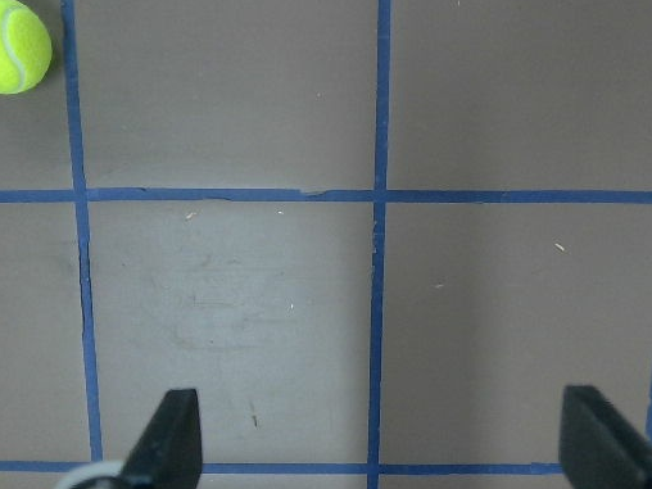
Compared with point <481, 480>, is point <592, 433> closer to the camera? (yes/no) yes
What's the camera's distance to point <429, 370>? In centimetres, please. roughly 50.5 cm
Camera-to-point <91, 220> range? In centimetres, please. roughly 48.6 cm
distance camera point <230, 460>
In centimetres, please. roughly 52.1 cm
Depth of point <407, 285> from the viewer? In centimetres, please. roughly 49.2 cm
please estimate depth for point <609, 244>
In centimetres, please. roughly 48.4 cm
